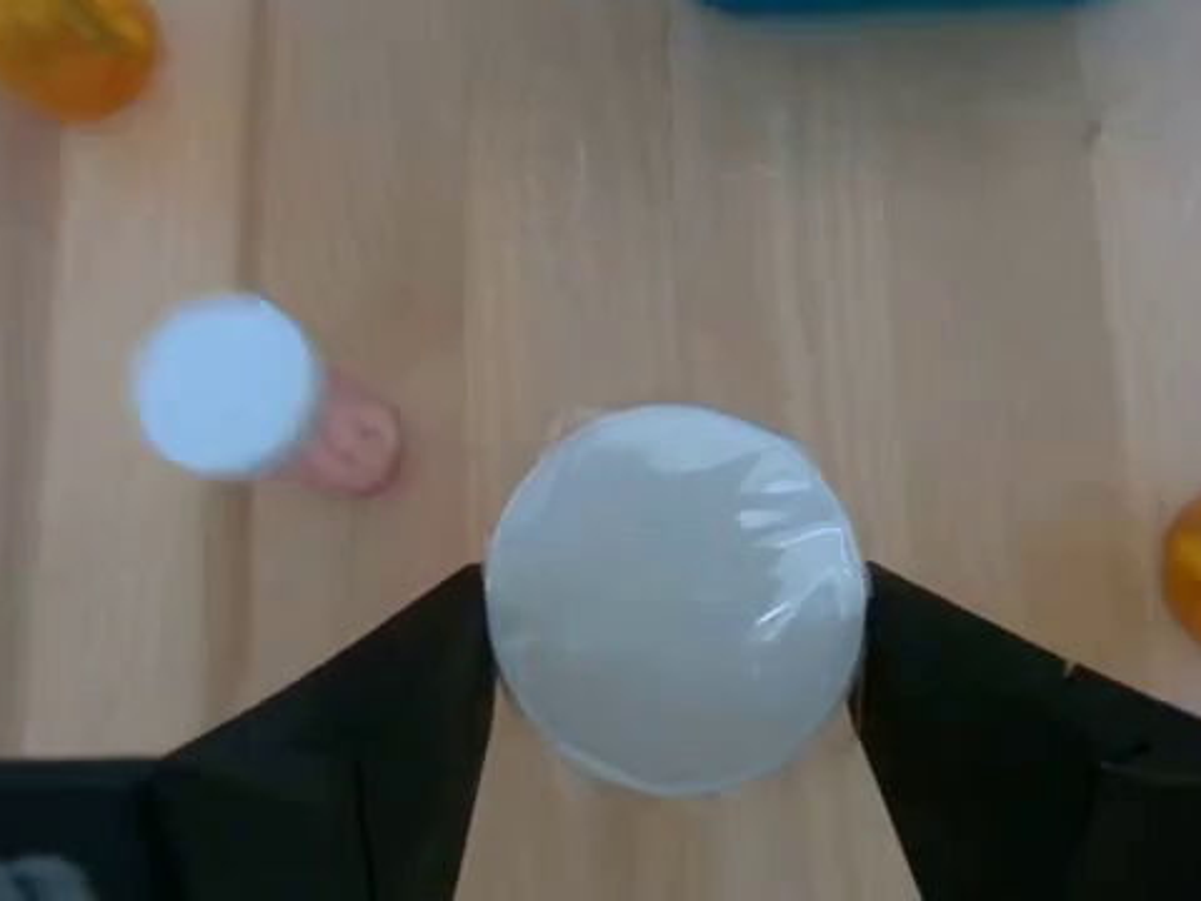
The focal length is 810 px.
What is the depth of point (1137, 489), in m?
0.167
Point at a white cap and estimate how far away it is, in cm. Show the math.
Location: (226, 374)
Edges: (160, 453), (293, 320)
Size in pixels = √((293 - 160)² + (453 - 320)²) = 188 px
Actual size ≈ 2.6 cm
Distance = focal length · actual size / size in pixels = 810 · 2.6 / 188 = 11.2 cm
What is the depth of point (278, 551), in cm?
17.0
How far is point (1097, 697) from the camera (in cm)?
6.7
